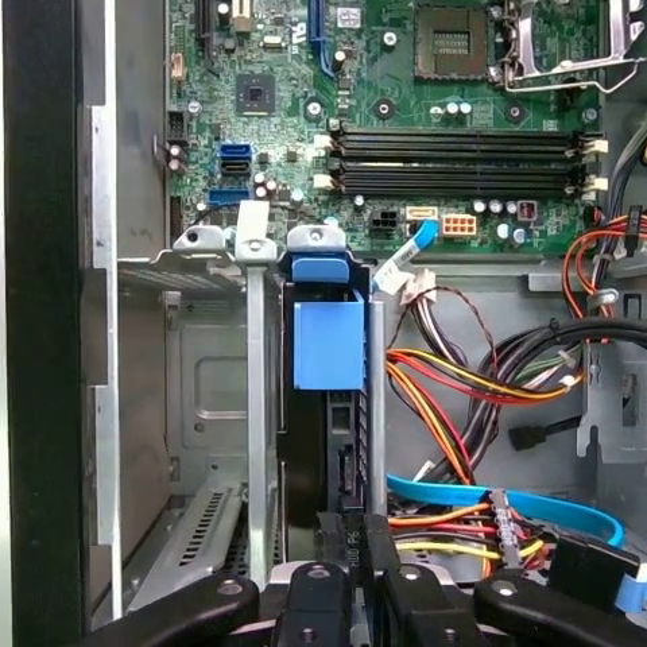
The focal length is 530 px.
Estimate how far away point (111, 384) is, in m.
0.148
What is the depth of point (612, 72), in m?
0.293
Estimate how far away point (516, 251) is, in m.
0.309
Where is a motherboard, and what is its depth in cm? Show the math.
Position in the image: (364, 115)
Opposite edges: (169, 127), (600, 127)
Size in pixels = 600 - 169 = 431 px
Real size: about 24.6 cm
Distance from the camera = focal length * real size / size in pixels = 530 * 24.6 / 431 = 30.3 cm
